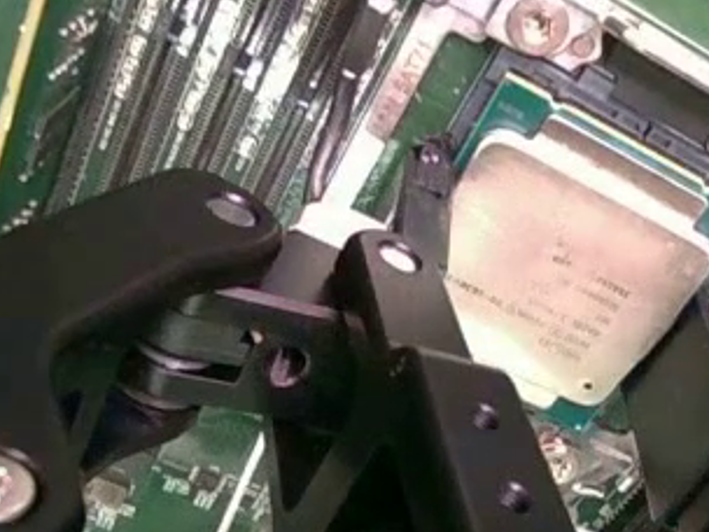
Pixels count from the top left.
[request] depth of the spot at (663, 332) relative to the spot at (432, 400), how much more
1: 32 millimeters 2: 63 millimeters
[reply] 2
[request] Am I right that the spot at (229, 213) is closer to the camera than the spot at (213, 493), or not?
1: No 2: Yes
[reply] 2
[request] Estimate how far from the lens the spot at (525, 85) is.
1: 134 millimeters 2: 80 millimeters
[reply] 1
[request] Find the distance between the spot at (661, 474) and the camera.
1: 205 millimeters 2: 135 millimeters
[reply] 2
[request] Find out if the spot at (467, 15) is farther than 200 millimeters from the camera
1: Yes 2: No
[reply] 2
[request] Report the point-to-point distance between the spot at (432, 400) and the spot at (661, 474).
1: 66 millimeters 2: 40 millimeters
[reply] 1
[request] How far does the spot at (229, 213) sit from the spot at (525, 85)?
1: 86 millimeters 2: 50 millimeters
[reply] 2
